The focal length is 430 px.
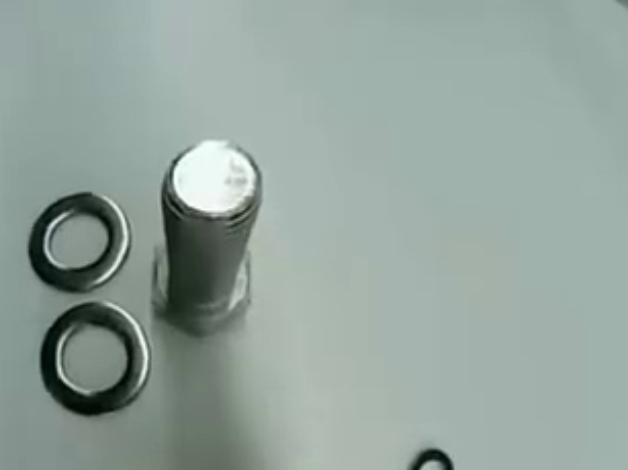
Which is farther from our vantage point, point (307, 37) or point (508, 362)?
point (307, 37)

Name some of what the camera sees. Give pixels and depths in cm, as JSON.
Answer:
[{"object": "short threaded metal stud", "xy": [207, 236], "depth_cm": 8.6}, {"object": "white table", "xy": [498, 144], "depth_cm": 21.4}]

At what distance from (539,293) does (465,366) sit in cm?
5.9

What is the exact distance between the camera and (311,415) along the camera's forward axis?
0.131 metres

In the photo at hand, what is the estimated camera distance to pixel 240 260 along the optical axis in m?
0.108

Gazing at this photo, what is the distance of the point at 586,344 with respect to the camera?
0.594ft

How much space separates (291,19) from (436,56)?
0.084 metres

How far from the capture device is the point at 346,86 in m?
0.198

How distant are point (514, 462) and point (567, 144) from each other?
0.642 ft

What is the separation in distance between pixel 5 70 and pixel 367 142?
0.170 metres

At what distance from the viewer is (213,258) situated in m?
0.096

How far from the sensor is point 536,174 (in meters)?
0.216

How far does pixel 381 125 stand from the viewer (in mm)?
192

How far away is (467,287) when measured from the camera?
0.556 ft

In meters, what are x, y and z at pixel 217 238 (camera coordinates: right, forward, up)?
(-0.019, 0.087, 0.000)

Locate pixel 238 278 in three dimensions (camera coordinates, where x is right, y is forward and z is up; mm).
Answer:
(-22, 126, -13)

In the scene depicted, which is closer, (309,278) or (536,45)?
(309,278)
